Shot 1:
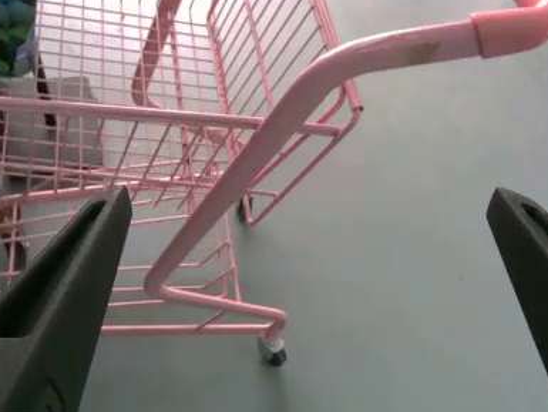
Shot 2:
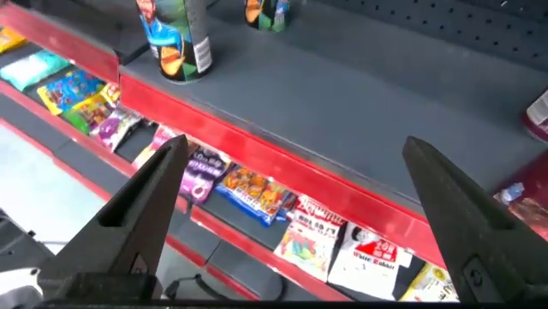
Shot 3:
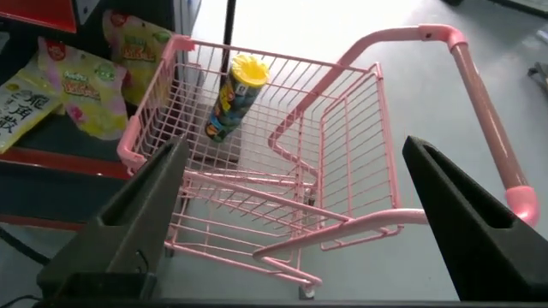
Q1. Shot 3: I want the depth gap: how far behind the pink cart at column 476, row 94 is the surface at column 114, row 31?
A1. about 13.8 centimeters

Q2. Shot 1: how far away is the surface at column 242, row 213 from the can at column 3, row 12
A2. about 79.7 centimeters

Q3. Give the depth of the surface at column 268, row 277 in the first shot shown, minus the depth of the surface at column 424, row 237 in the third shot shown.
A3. -20.7 centimeters

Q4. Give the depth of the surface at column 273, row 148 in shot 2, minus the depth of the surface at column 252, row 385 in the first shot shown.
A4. -73.3 centimeters

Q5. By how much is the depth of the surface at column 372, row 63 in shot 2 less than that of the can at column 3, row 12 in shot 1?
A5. 9.4 centimeters

